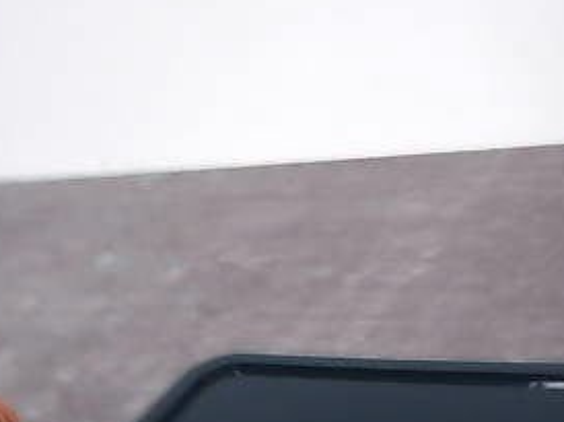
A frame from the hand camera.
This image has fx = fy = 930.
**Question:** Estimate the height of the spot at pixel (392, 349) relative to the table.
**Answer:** ~0.0 cm

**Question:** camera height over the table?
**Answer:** ~22.7 cm

